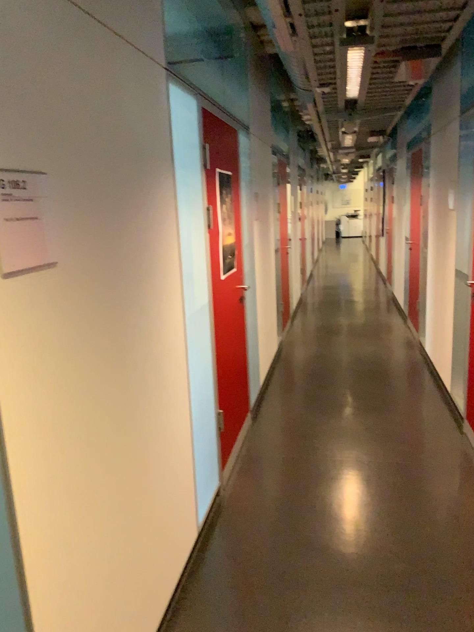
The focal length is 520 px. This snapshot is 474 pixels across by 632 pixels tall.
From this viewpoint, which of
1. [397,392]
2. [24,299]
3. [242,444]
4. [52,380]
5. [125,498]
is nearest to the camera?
[24,299]

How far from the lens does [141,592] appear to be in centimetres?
188

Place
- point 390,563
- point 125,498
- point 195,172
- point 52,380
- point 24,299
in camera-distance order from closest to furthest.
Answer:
point 24,299 < point 52,380 < point 125,498 < point 390,563 < point 195,172

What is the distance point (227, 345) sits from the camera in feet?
10.9

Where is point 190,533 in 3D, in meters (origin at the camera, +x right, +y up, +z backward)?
(-0.19, -0.95, -2.21)

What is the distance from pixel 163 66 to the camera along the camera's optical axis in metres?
2.08

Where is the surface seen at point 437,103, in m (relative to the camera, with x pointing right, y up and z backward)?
(1.63, 1.67, -4.23)

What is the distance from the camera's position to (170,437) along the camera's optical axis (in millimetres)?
2062

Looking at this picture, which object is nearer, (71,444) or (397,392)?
(71,444)

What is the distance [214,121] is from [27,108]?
227 centimetres

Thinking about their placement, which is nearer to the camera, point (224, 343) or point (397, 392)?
point (224, 343)

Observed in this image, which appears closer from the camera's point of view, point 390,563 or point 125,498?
point 125,498

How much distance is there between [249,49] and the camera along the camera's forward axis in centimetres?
391

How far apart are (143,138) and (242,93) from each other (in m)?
2.37

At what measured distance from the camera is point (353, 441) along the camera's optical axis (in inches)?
138

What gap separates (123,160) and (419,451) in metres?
2.68

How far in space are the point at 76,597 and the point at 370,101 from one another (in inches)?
137

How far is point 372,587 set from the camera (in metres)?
2.19

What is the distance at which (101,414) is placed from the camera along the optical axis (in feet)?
4.99

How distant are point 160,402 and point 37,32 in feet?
4.28

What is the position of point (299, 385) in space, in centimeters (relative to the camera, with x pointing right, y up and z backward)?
(55, -67, -461)

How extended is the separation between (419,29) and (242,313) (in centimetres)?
194

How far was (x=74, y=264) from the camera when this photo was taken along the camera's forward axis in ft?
4.47
